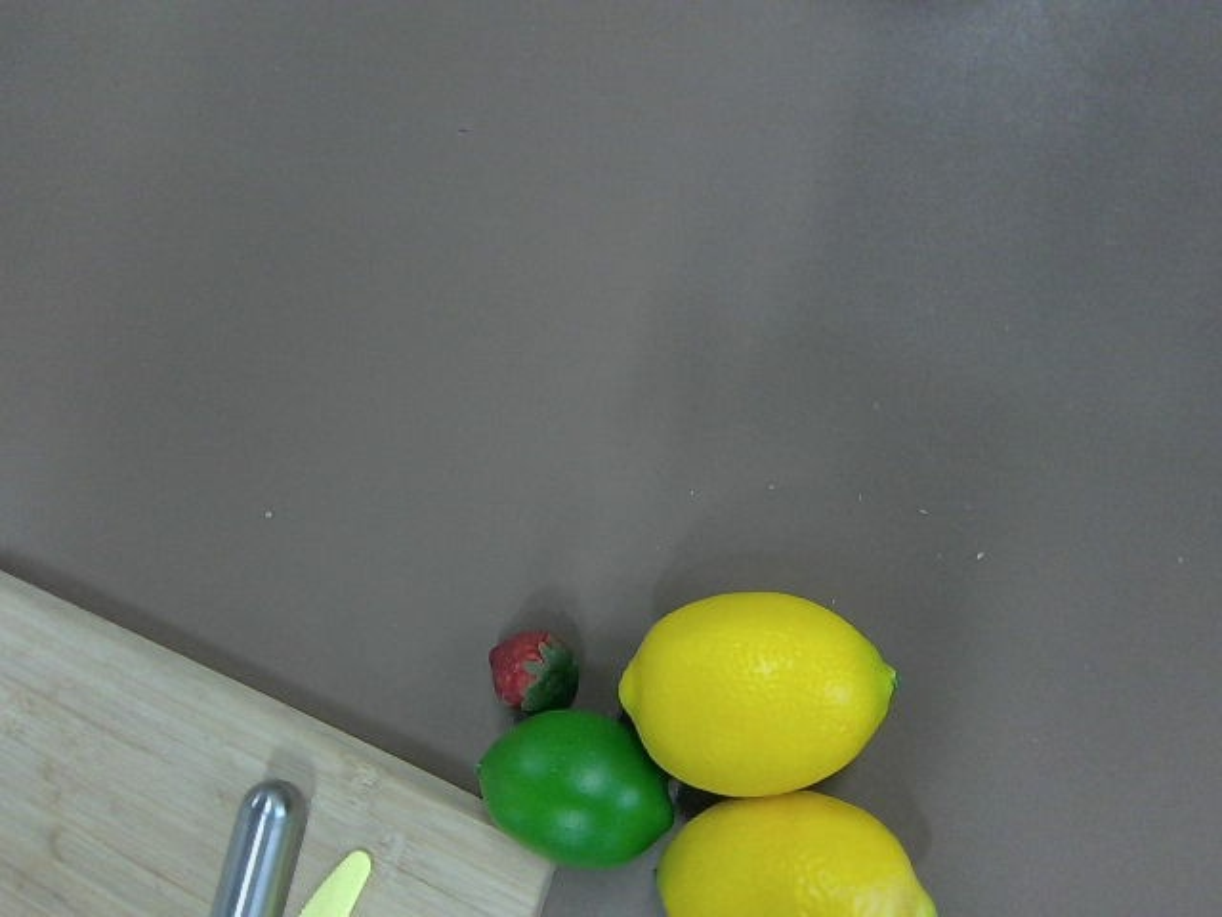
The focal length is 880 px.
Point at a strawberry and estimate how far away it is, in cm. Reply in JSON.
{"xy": [533, 673], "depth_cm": 32.9}
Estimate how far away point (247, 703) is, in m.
0.377
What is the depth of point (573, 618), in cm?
35.6
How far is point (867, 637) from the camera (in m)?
0.327
